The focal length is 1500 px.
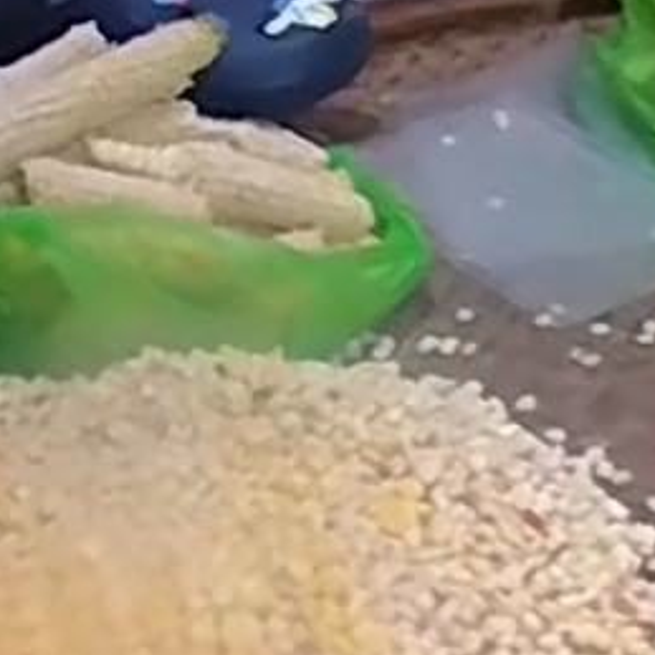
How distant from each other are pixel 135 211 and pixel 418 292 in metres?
0.204

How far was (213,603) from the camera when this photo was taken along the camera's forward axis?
0.593m

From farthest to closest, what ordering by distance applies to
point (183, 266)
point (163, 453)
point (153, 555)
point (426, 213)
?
point (426, 213), point (183, 266), point (163, 453), point (153, 555)

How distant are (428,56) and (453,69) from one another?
0.87 inches

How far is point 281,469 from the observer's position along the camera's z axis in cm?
67.9

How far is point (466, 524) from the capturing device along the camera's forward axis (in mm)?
631

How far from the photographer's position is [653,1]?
101.0 centimetres

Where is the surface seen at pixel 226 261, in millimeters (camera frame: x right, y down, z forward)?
(-54, -35, 802)

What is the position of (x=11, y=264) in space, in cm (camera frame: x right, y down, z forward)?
(-16.9, -3.4, 79.0)

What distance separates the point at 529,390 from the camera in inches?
30.75

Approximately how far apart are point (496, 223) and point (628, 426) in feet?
0.889

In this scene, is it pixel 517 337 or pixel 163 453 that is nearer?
pixel 163 453

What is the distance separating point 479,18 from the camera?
1162 millimetres

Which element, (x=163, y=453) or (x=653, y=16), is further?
(x=653, y=16)

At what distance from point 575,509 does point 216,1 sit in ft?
1.578

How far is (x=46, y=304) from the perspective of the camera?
0.784m

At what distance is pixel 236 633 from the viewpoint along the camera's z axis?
0.584 metres

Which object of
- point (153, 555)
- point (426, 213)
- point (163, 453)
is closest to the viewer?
point (153, 555)

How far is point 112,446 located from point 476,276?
30.1 cm

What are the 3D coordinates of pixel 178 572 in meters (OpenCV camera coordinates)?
(-0.062, 0.102, 0.621)

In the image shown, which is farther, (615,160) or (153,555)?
(615,160)

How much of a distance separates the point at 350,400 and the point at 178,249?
14.5 centimetres

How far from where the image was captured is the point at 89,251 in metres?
0.769
